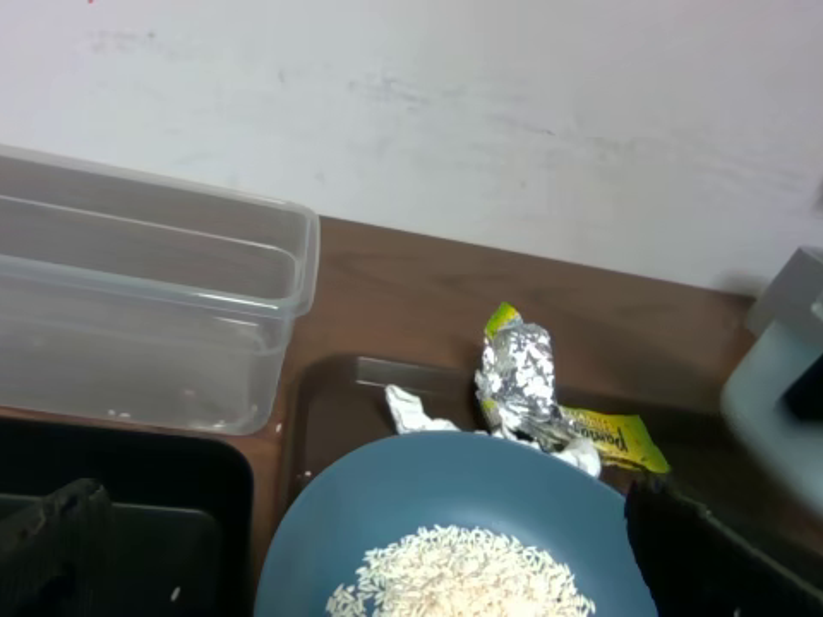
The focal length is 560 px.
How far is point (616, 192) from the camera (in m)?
0.623
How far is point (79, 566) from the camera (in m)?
0.090
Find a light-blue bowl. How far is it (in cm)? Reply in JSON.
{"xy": [426, 479], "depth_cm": 28.6}
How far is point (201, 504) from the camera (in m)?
0.271
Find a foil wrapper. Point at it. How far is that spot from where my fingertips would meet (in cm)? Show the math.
Where the fingertips would meet: at (362, 507), depth ≈ 9.5 cm
Foil wrapper: at (518, 396), depth ≈ 36.0 cm
Ahead = object depth - fingertip depth = 36.0 - 9.5 = 26.5 cm
Right of the fingertips ≈ 9.8 cm
Down from the fingertips ≈ 2.2 cm
Total distance = sqrt(ahead^2 + right^2 + down^2) = sqrt(26.5^2 + 9.8^2 + 2.2^2) = 28.3 cm
